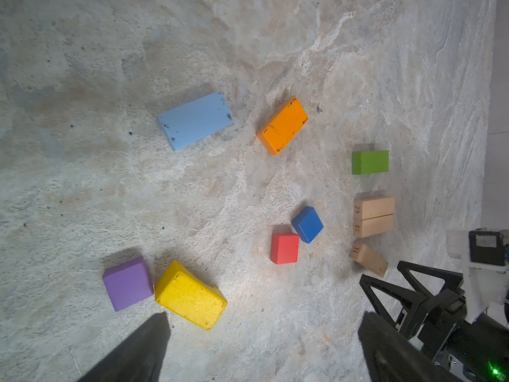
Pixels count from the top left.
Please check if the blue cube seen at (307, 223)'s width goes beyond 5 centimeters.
no
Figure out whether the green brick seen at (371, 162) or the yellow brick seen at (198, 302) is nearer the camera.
yellow brick
